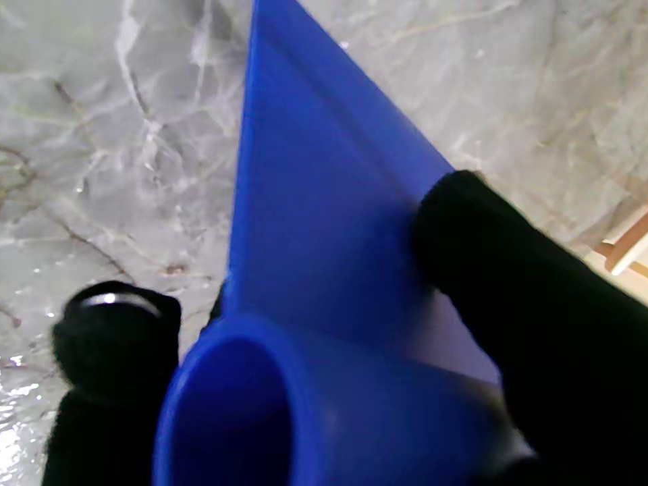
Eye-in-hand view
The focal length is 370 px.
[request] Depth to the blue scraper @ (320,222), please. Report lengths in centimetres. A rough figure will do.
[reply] 7 cm
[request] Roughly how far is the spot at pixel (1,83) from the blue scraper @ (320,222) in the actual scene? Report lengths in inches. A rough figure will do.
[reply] 3 in
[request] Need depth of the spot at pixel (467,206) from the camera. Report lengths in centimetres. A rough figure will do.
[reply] 8 cm
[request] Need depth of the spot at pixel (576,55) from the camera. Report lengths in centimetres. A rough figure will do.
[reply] 16 cm
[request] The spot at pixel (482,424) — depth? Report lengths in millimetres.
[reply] 63 mm
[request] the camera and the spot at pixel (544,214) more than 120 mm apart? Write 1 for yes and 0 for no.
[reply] 1
